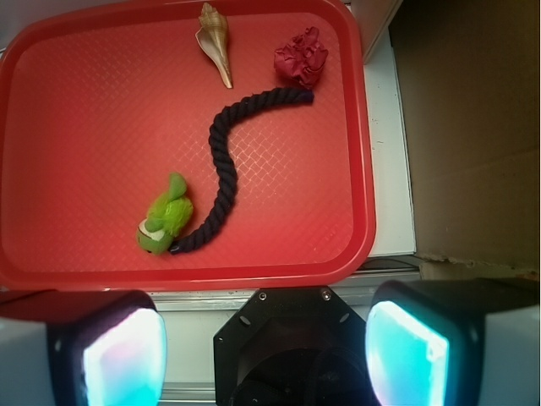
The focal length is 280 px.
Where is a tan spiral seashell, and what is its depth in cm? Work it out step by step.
Location: (215, 38)
Opposite edges: (199, 47), (226, 45)
Size in pixels = sqrt((226 - 199)^2 + (47 - 45)^2) = 27 px
True size: about 2.9 cm
Distance from the camera = focal length * true size / size in pixels = 280 * 2.9 / 27 = 30.1 cm
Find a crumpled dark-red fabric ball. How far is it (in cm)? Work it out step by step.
Location: (302, 57)
Opposite edges: (279, 47), (324, 62)
Size in pixels = sqrt((324 - 279)^2 + (62 - 47)^2) = 47 px
True size: about 4.7 cm
Distance from the camera = focal length * true size / size in pixels = 280 * 4.7 / 47 = 28.0 cm
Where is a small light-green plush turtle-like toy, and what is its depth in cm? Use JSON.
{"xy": [165, 216], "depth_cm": 25.5}
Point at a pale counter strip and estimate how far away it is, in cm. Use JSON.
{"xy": [390, 169], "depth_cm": 29.2}
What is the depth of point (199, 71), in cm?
29.8
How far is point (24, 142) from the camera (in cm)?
30.2
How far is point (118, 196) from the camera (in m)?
0.292
